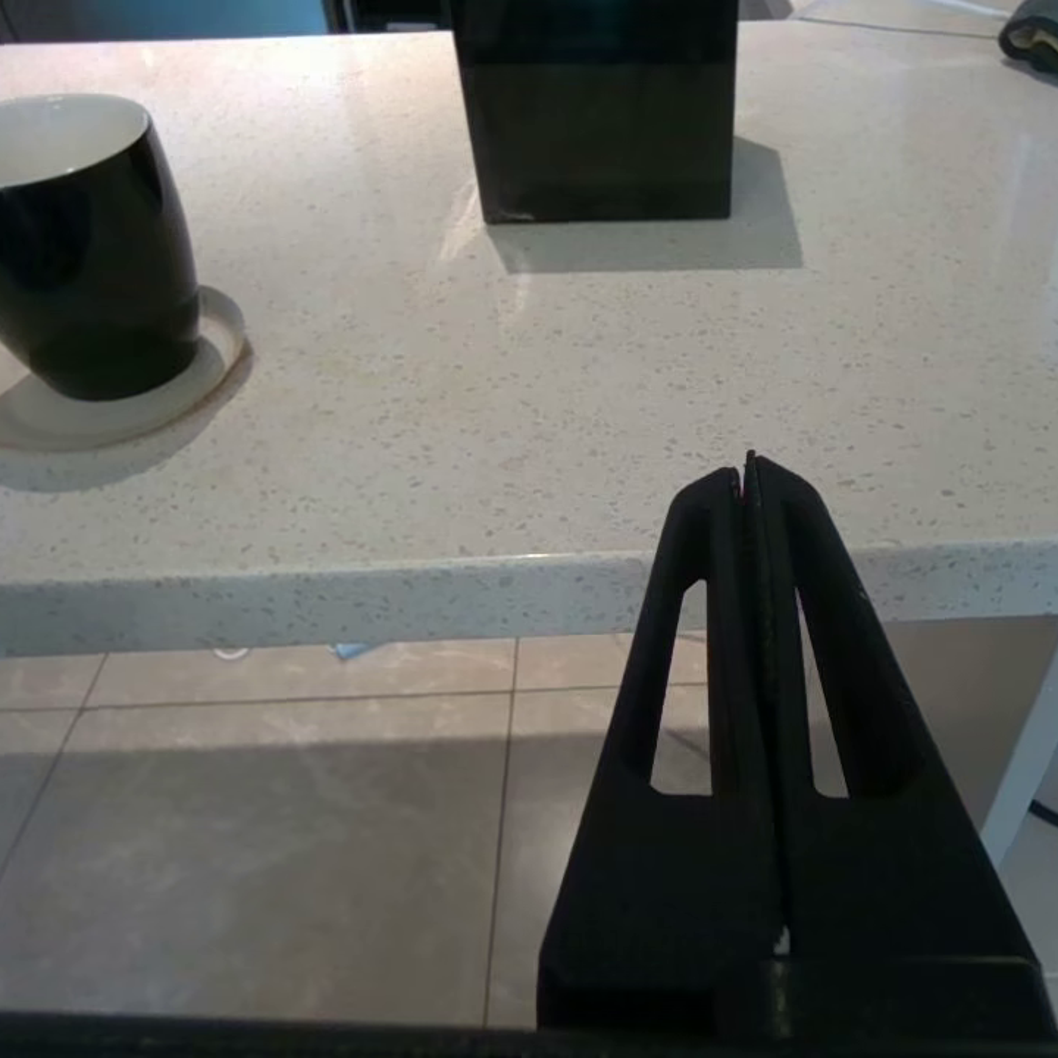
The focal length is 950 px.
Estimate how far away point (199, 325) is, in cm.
41.1
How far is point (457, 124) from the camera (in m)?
0.557
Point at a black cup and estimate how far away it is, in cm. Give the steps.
Location: (52, 235)
Edge pixels: (0, 101), (108, 400)
Span in the image = sqrt((108 - 0)^2 + (400 - 101)^2) = 318 px
Actual span: about 11.8 cm
Distance = focal length * actual span / span in the image = 950 * 11.8 / 318 = 35.3 cm
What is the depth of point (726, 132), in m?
0.448
